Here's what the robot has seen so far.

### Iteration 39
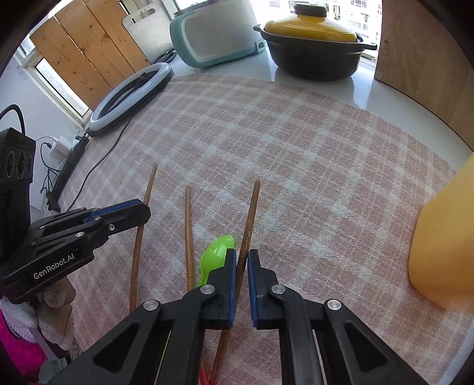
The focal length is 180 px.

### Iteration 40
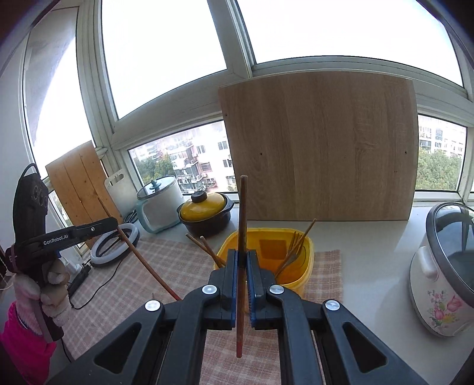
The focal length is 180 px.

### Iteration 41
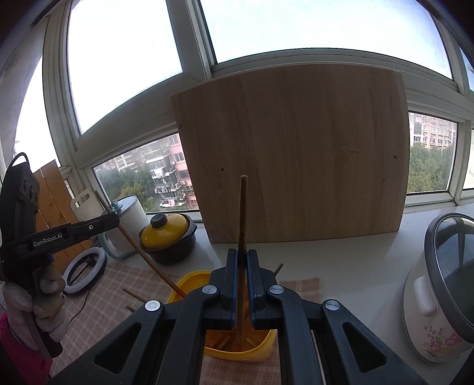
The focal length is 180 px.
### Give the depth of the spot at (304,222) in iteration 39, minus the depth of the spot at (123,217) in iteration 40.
-64.5 centimeters

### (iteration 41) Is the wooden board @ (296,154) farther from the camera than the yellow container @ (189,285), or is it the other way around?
the wooden board

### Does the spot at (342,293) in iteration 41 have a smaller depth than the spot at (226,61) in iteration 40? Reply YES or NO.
YES

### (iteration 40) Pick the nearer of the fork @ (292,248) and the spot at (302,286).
the spot at (302,286)

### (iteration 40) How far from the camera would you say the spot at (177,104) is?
51.5 centimeters

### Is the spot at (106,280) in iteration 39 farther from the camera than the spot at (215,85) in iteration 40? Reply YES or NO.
NO

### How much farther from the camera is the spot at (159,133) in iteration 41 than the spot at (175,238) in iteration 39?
29.5 centimeters

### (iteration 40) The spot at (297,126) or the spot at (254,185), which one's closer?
the spot at (297,126)

